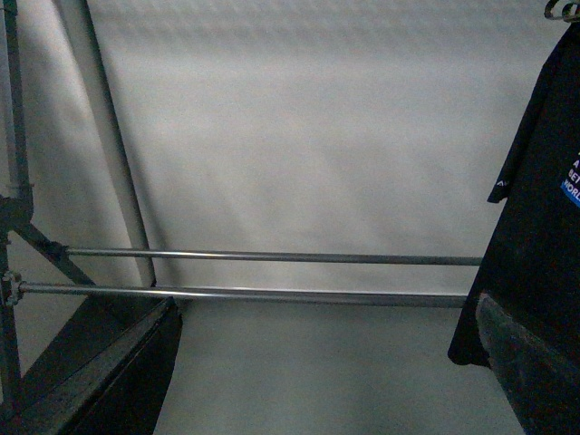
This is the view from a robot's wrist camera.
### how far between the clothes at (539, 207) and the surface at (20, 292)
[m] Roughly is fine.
1.29 m

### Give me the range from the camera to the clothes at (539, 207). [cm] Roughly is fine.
65 cm

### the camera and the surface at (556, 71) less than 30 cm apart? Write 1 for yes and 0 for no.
0

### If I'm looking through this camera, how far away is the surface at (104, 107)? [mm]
1269 mm

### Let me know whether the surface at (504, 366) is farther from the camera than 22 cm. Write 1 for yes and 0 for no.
0

